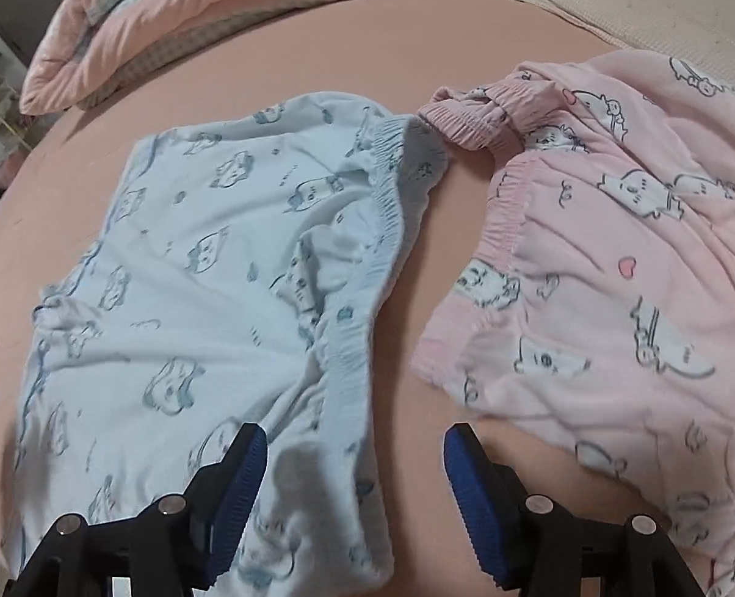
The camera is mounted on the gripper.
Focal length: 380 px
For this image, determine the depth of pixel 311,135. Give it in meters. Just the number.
0.278
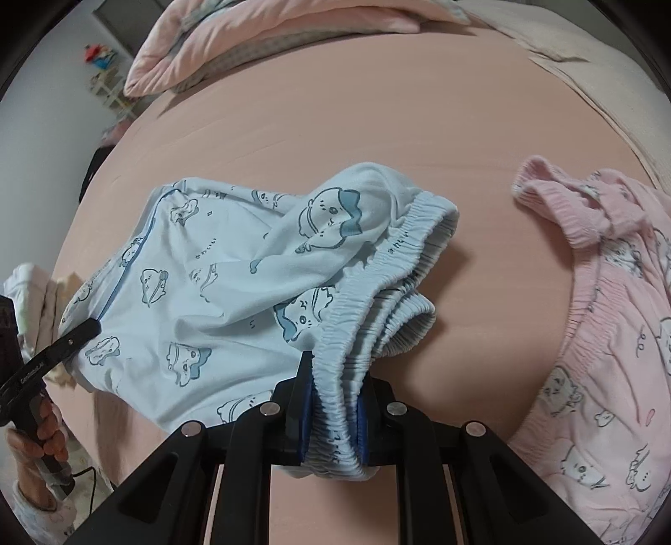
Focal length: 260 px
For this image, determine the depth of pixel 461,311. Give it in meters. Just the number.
0.134
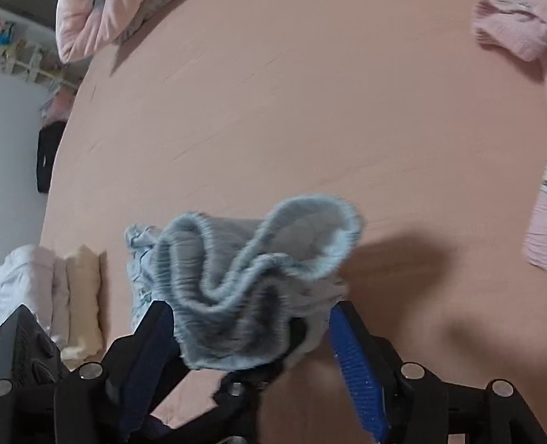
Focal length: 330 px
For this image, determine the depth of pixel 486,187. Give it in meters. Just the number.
0.194
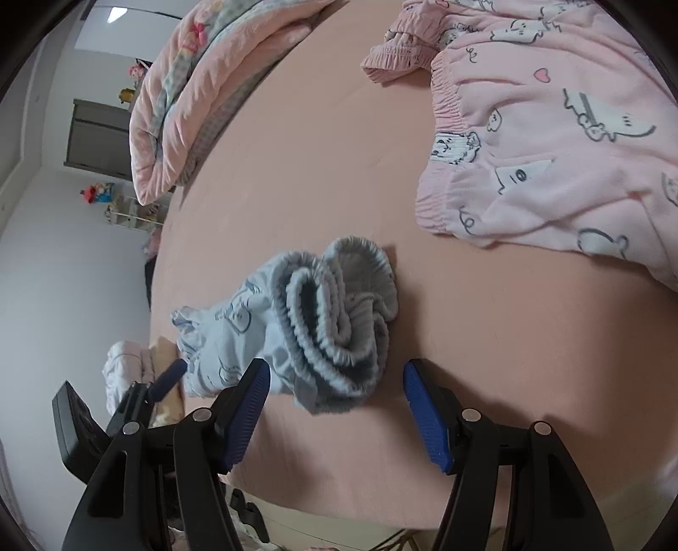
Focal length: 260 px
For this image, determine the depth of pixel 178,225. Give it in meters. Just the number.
0.899
